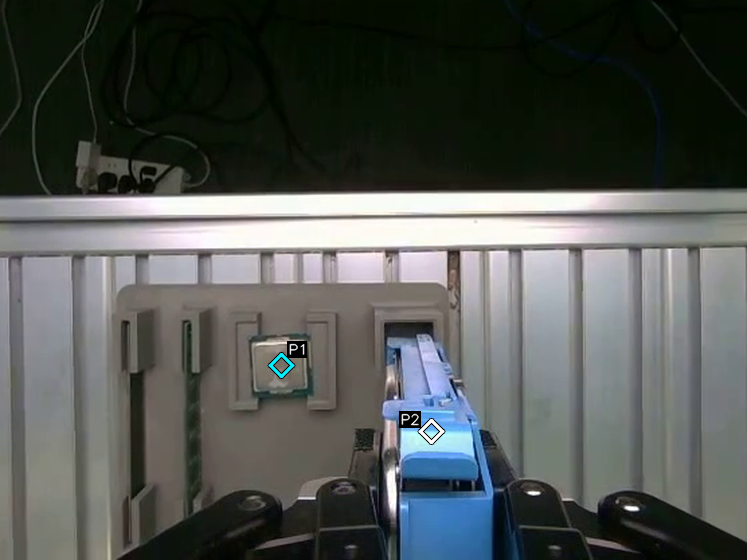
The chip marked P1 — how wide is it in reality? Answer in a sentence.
The width of the chip marked P1 is 36 mm.
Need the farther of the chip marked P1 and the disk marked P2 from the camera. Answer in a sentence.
Given the chip marked P1 and the disk marked P2, the farther one from the lens is the chip.
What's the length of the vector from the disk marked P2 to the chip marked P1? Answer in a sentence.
The distance separating the disk marked P2 and the chip marked P1 is roughly 205 mm.
